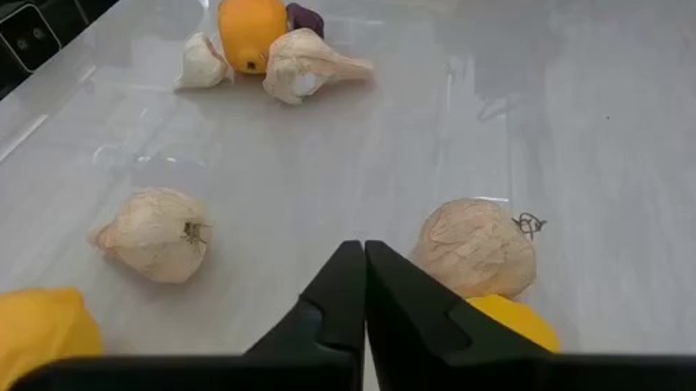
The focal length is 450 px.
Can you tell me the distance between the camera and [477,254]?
6.14 inches

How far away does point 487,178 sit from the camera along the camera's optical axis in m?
0.228

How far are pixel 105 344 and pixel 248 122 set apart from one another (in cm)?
14.8

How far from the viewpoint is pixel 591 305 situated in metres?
0.178

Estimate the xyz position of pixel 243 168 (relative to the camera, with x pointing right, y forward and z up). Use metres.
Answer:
(-0.058, 0.247, 0.015)

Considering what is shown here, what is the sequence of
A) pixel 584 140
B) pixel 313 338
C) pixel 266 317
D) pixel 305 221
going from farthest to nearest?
pixel 584 140
pixel 305 221
pixel 266 317
pixel 313 338

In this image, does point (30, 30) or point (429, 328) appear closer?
point (429, 328)

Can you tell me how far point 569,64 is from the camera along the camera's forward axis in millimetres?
290

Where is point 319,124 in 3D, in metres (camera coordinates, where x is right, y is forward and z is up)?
(-0.017, 0.268, 0.042)

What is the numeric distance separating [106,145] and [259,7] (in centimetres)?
13.0

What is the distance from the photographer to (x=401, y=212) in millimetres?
217

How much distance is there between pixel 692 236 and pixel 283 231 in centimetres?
17.5

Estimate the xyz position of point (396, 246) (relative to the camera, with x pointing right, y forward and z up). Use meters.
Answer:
(0.021, 0.204, -0.023)

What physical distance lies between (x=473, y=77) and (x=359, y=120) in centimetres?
8.1

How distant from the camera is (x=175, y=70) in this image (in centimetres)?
32.6

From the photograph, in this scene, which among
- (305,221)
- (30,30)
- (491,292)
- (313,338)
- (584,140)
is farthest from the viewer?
(30,30)

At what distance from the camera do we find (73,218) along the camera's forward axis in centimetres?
23.0

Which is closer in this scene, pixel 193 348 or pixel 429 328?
pixel 429 328

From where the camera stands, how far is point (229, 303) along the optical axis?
0.189m

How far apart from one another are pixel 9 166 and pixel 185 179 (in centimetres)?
12.1

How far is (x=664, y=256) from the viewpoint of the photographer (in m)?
0.191

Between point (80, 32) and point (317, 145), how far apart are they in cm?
29.5

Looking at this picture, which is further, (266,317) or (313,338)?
(266,317)
